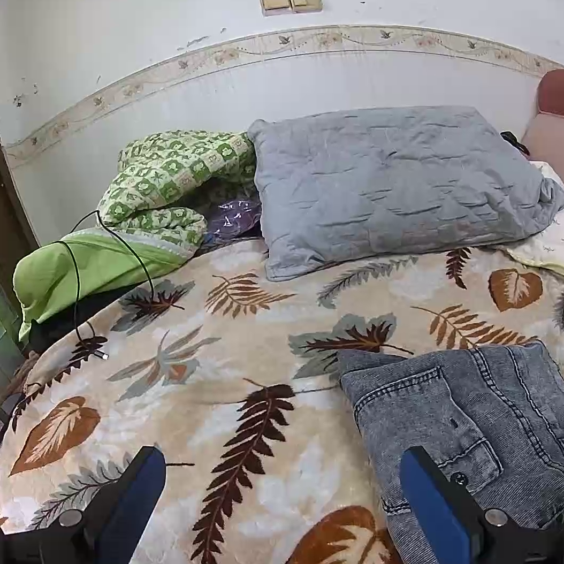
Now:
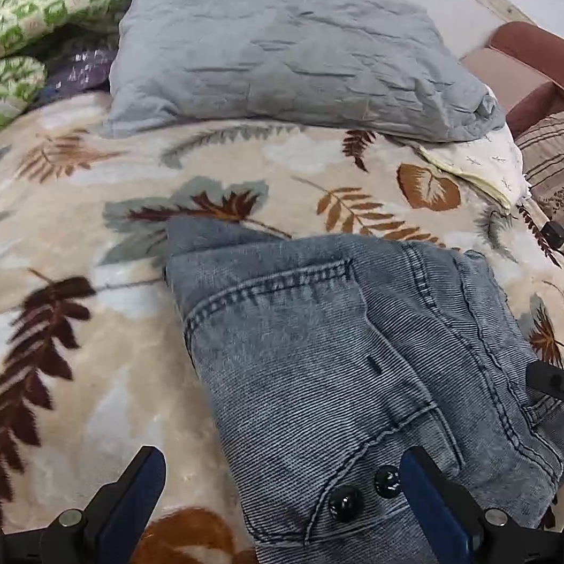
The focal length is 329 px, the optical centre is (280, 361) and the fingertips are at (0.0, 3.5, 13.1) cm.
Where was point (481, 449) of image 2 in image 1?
[516, 462]
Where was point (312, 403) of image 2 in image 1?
[418, 442]
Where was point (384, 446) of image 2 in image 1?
[457, 463]
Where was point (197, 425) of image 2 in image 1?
[359, 464]
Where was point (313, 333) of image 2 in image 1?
[420, 409]
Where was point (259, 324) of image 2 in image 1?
[391, 405]
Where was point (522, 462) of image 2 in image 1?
[550, 471]
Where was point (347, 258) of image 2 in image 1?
[438, 366]
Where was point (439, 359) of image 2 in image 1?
[491, 415]
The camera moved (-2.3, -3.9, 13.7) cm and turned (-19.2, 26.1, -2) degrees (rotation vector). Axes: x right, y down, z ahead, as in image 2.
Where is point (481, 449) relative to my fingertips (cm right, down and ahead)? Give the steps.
In image 1: (516, 462)
Lens distortion: too large to triangulate
Estimated depth ≈ 13.0 cm
Right of the camera ≈ 9.5 cm
Down from the camera ≈ 4.1 cm
Offset = (right, down, depth) − fingertips = (9.5, 4.1, 13.0) − (0.0, 3.5, 13.1) = (9.5, 0.6, -0.1) cm
Would the fingertips close on that exact spot? no
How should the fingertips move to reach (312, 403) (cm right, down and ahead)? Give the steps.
In image 1: (418, 442)
Lens distortion: too large to triangulate
Estimated depth ≈ 13.4 cm
Right of the camera = (x − centre x) × depth / focal length = (312 − 280) × 13.4 / 329 = 1.3 cm
Down from the camera = (y − centre y) × depth / focal length = (403 − 361) × 13.4 / 329 = 1.7 cm
Offset = (right, down, depth) − fingertips = (1.3, 1.7, 13.4) − (0.0, 3.5, 13.1) = (1.3, -1.8, 0.3) cm
Would the fingertips close on that exact spot? maybe
